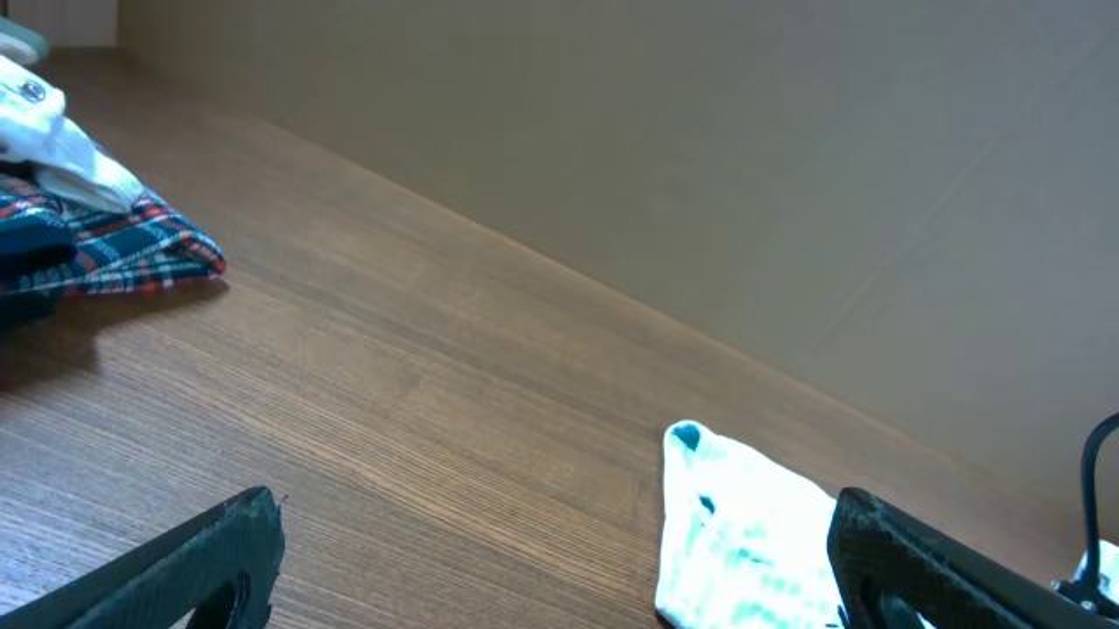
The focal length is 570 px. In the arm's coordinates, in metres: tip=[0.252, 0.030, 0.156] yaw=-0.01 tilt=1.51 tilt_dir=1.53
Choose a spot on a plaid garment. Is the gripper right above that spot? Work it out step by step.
Plaid garment: at (145, 252)
Where the gripper would land: below the picture
Gap right in the picture ≈ -0.190 m
Gap up in the picture ≈ 0.227 m
Picture right, in the arm's axes = (cos(yaw), sin(yaw)) = (cos(-0.01), sin(-0.01)) = (1.000, -0.010)
Picture up, in the arm's axes = (-sin(yaw), cos(yaw)) = (0.010, 1.000)
Move = gap right × picture right + gap up × picture up = -0.190 × (1.000, -0.010) + 0.227 × (0.010, 1.000) = (-0.188, 0.229) m
Target = tip + move = (0.252, 0.030) + (-0.188, 0.229) = (0.064, 0.259) m
Length of the move = √((-0.188)² + 0.229²) = 0.296 m
Lined up (within 0.02 m)? 0.296 ≥ 0.02, so no
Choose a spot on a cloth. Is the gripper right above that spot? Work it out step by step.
Cloth: at (747, 577)
Where the gripper would land: below the picture
Gap right in the picture ≈ 0.209 m
Gap up in the picture ≈ 0.160 m
Picture right, in the arm's axes = (cos(yaw), sin(yaw)) = (cos(-0.01), sin(-0.01)) = (1.000, -0.010)
Picture up, in the arm's axes = (-sin(yaw), cos(yaw)) = (0.010, 1.000)
Move = gap right × picture right + gap up × picture up = 0.209 × (1.000, -0.010) + 0.160 × (0.010, 1.000) = (0.211, 0.158) m
Target = tip + move = (0.252, 0.030) + (0.211, 0.158) = (0.463, 0.188) m
Length of the move = √(0.211² + 0.158²) = 0.264 m
Lined up (within 0.02 m)? 0.264 ≥ 0.02, so no
